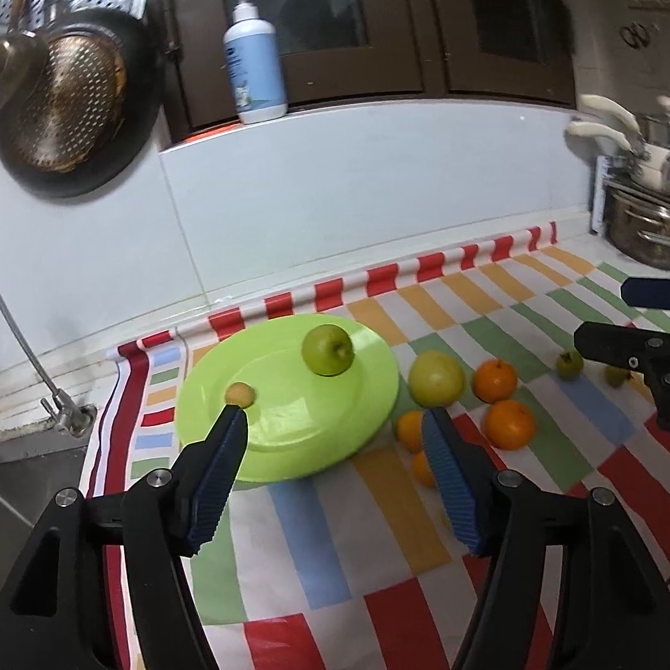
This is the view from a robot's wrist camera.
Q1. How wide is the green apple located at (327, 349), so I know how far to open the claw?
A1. Looks like 48 millimeters.

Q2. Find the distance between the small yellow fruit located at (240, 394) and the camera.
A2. Estimated at 307 millimeters.

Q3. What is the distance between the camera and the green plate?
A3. Its depth is about 292 millimeters.

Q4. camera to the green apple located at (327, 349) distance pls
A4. Roughly 315 millimeters.

